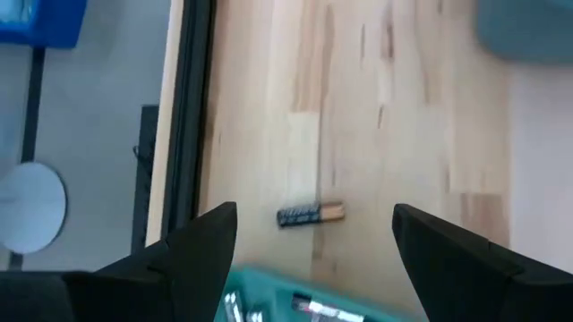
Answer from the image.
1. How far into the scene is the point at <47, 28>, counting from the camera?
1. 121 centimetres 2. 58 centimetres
1
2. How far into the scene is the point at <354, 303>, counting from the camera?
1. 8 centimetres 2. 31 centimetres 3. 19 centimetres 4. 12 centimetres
3
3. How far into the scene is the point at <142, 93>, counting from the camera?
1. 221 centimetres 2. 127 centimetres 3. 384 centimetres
2
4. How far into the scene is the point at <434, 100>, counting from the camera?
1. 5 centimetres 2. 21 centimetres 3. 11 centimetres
2
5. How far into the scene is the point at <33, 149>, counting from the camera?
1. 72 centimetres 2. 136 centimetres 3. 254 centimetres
2
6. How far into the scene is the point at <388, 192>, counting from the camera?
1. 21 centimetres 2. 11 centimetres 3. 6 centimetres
1
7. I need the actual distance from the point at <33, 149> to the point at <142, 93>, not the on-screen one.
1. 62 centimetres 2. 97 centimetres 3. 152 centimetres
1
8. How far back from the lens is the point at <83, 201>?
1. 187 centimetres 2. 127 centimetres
2
